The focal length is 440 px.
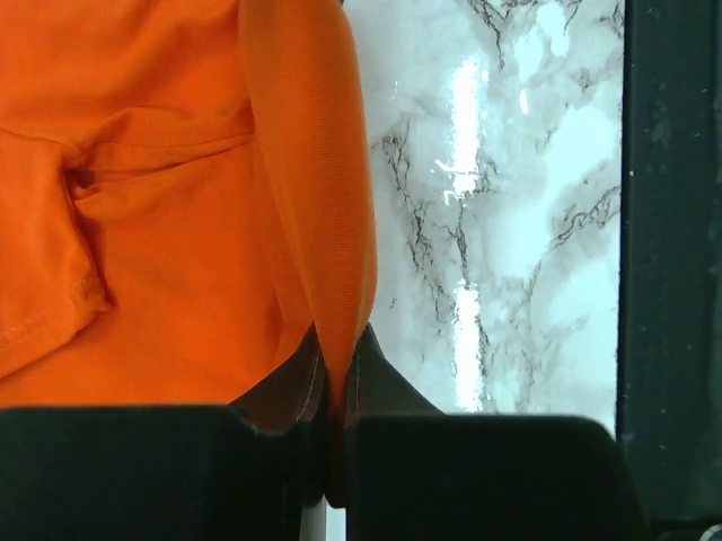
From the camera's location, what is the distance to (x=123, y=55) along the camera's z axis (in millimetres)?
198

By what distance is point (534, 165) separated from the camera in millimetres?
216

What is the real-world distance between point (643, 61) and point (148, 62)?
0.779 feet

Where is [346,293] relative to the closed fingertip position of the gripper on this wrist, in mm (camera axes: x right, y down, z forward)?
(2, -14, -40)

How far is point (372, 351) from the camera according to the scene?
11.4cm

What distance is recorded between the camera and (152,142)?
0.656 feet

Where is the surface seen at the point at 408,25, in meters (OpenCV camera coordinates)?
(0.022, -0.123, 0.215)

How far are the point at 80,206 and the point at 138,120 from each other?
0.05 metres

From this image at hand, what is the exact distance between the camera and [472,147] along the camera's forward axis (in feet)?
0.71

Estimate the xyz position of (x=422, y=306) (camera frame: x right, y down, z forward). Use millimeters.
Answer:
(28, 15, 216)

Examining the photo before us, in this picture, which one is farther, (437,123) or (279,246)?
(437,123)

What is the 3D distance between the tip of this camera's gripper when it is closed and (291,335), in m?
0.05

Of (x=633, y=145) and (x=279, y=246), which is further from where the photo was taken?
(x=633, y=145)

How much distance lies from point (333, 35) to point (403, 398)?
0.09 meters

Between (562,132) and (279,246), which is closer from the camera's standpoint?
(279,246)

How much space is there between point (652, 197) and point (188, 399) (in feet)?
0.80

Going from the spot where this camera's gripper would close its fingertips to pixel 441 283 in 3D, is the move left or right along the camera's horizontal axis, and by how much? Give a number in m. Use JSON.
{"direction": "right", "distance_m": 0.044}

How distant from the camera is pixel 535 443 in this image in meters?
0.03

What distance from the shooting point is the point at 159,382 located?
206 millimetres

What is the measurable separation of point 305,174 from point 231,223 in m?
0.10

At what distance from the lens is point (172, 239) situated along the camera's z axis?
0.20 m

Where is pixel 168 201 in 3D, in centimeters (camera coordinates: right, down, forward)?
(-9.0, -3.4, 20.3)

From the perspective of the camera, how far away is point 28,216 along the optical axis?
0.642 ft

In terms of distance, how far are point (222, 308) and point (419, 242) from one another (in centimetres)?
9.8

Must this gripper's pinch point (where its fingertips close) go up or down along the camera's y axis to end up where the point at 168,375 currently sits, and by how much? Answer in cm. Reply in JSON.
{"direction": "down", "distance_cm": 2.8}
